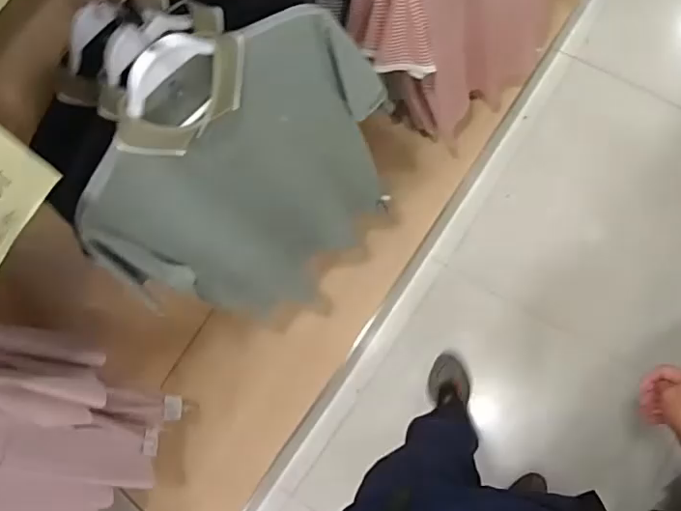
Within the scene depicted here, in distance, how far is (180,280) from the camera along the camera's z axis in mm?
918

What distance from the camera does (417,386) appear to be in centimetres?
156.4

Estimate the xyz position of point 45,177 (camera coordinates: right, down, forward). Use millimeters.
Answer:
(-317, -63, 570)

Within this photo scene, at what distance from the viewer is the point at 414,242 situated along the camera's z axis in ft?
5.37

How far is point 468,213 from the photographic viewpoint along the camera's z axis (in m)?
1.65

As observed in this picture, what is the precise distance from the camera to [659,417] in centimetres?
67.6

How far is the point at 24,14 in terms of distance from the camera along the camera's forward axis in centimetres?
70.2

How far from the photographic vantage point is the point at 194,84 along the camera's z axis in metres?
0.68

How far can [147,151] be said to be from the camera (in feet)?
2.33

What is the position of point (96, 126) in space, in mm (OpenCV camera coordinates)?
(-335, -154, 739)

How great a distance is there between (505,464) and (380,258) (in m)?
0.67

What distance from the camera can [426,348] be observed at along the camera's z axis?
62.40 inches

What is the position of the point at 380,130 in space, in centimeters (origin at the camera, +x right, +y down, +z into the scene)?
(11.1, -34.9, 162.4)
